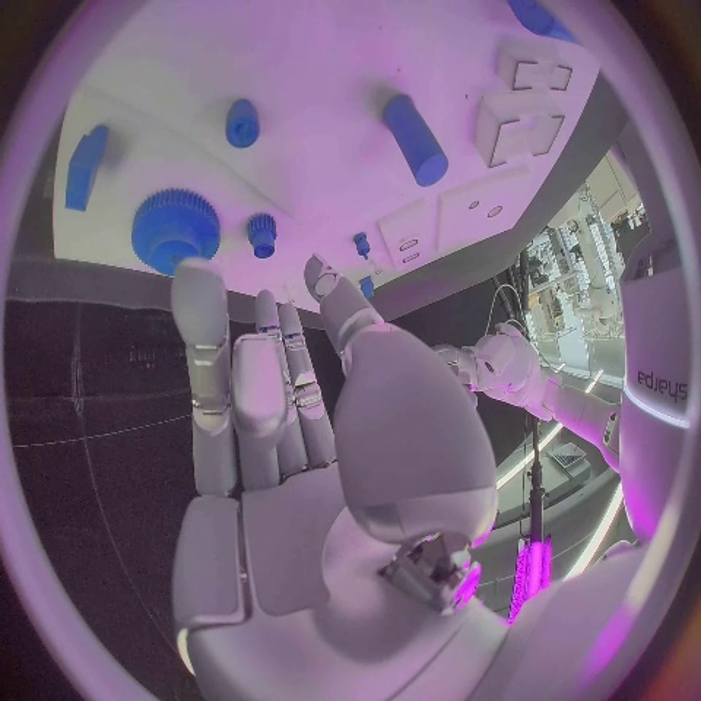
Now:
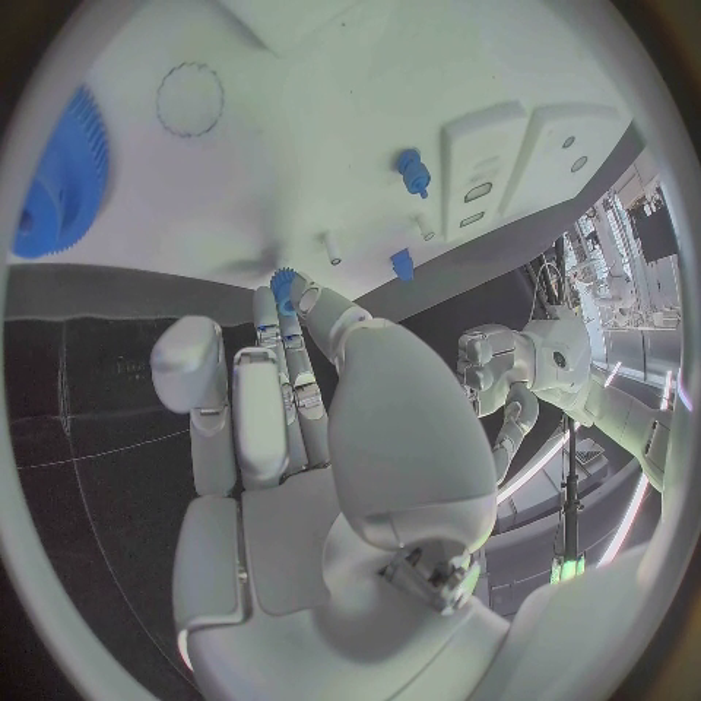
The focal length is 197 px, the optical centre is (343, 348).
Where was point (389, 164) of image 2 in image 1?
[349, 240]
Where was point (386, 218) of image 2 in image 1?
[351, 262]
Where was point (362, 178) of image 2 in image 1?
[335, 247]
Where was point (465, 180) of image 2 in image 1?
[396, 241]
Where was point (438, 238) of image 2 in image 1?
[390, 269]
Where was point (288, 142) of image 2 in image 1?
[299, 238]
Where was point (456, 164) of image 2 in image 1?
[387, 236]
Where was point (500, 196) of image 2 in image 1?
[430, 242]
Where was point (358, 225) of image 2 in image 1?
[334, 267]
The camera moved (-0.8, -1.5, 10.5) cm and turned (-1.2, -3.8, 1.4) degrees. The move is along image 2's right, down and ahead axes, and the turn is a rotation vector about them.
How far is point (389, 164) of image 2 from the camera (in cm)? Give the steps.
In image 1: (349, 240)
Lens distortion: too large to triangulate
Estimated depth ≈ 8.7 cm
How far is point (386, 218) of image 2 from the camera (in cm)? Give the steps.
In image 1: (351, 262)
Lens distortion: too large to triangulate
Estimated depth ≈ 13.3 cm
